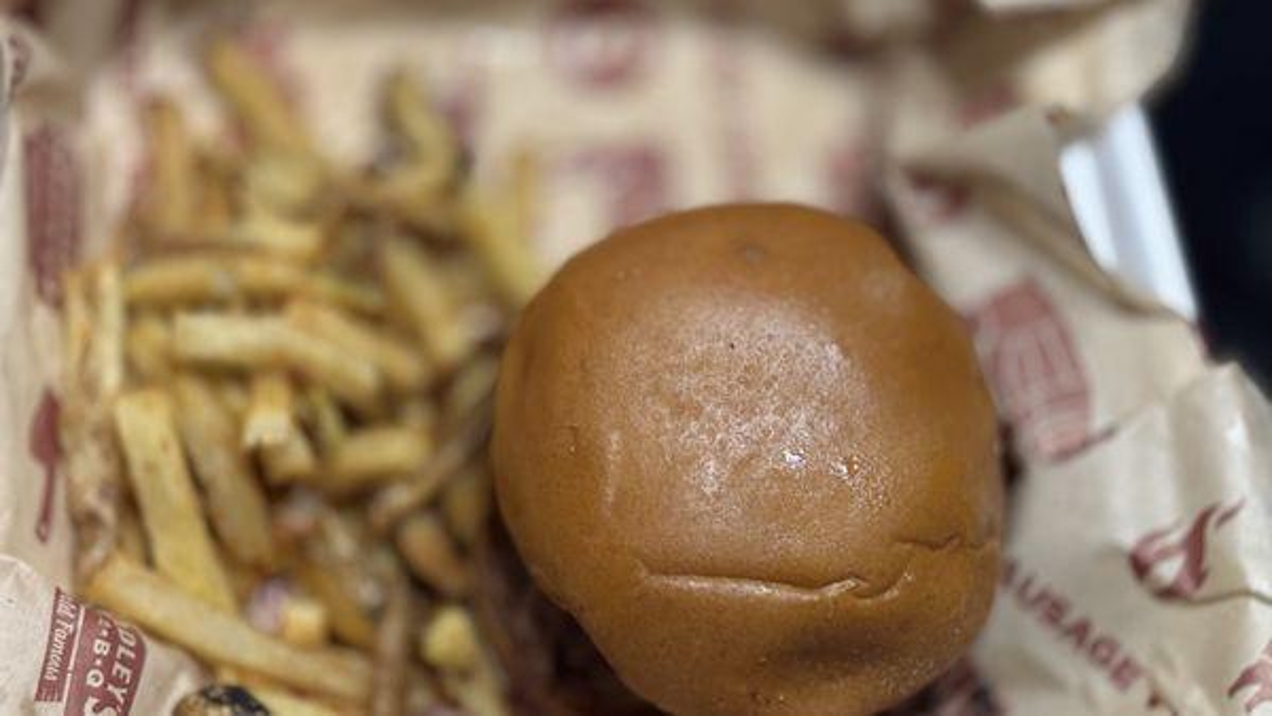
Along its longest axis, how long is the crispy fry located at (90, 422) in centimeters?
Roughly 7.3 cm
